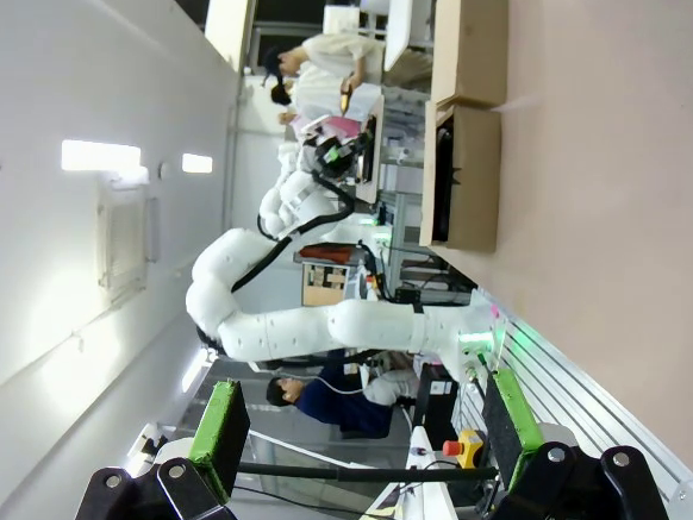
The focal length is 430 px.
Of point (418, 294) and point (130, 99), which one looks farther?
point (130, 99)

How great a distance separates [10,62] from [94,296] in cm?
161.4

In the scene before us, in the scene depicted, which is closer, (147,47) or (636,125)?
(636,125)

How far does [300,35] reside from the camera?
569.7cm

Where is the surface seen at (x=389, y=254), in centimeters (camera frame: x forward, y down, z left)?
(243.3, -3.4, -24.4)

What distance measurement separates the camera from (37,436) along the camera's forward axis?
1.817m

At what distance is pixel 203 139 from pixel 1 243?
3.239 metres

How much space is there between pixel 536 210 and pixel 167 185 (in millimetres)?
3765

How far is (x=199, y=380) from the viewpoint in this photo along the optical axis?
487.1 cm

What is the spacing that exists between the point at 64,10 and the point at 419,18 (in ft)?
6.335

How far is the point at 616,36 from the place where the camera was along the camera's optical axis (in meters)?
0.360

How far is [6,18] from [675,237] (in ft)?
7.923

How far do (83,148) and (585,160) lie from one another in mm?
2715

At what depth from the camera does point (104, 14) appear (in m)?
2.211

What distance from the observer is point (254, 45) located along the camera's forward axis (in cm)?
567.4

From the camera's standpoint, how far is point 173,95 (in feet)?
11.939

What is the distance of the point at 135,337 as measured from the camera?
3170 mm

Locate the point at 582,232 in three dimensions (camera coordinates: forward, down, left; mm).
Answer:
(447, -33, -270)

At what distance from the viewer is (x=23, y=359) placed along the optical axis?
1.771m

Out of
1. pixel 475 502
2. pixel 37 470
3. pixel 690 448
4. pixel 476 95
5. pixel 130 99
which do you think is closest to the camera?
pixel 690 448

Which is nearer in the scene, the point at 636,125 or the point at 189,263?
the point at 636,125

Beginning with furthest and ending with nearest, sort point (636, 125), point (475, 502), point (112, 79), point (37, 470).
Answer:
1. point (112, 79)
2. point (37, 470)
3. point (475, 502)
4. point (636, 125)

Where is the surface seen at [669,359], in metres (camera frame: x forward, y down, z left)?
(0.287, 0.081, -0.272)
